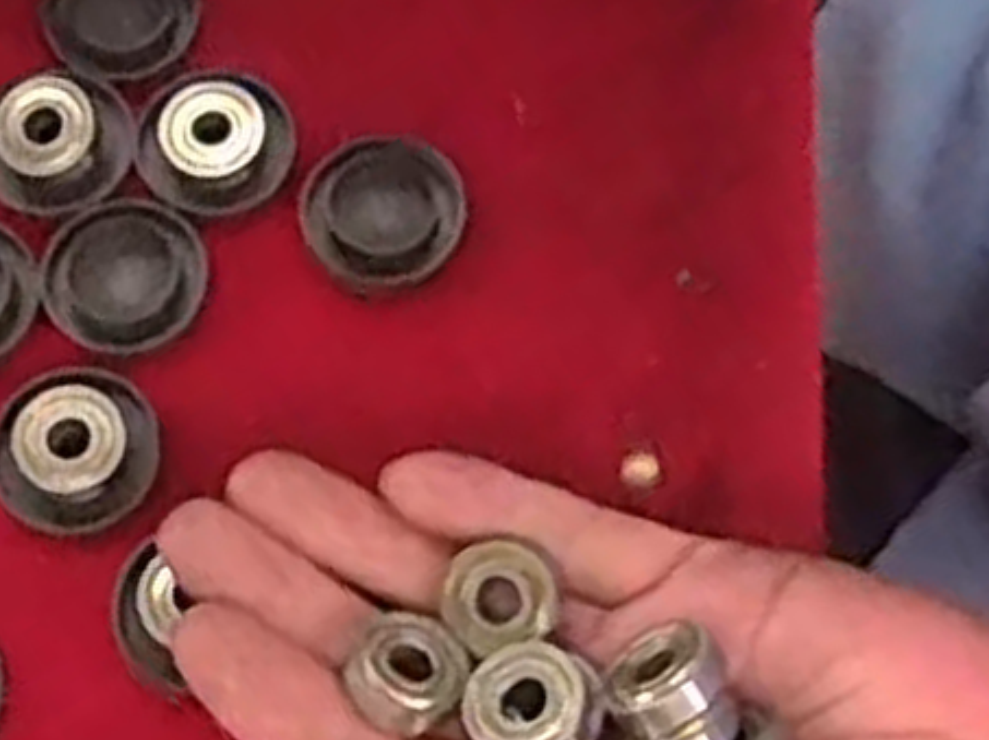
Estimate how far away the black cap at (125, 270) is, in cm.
34.3
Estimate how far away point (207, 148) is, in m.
0.35
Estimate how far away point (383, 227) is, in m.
0.35
